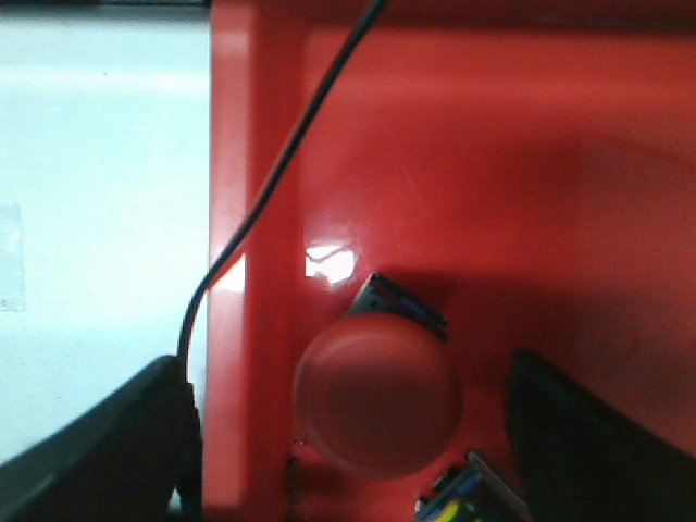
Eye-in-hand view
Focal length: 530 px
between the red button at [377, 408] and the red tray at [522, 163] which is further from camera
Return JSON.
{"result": "red tray"}

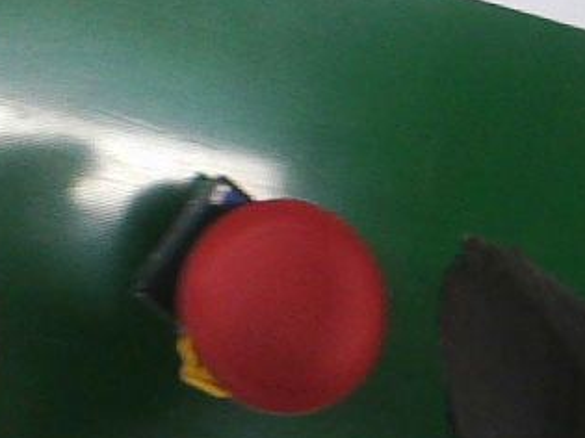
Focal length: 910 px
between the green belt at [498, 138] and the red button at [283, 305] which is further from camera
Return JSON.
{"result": "green belt"}

